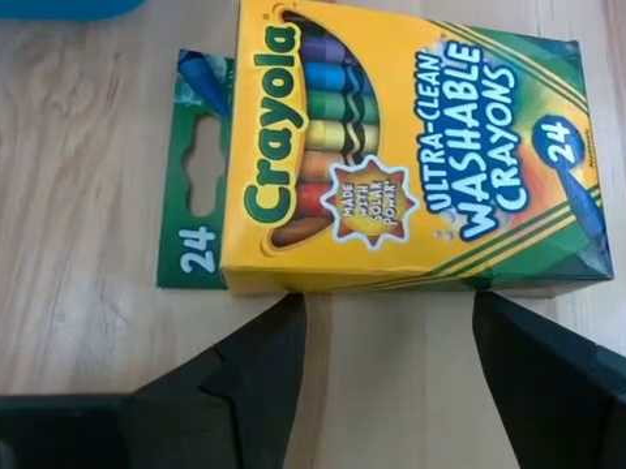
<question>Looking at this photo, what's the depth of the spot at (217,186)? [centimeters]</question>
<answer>12.3 centimeters</answer>
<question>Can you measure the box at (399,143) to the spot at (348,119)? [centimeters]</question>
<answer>1.4 centimeters</answer>
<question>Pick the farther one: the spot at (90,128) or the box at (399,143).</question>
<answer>The spot at (90,128)</answer>
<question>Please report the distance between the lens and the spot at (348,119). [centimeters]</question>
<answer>10.1 centimeters</answer>
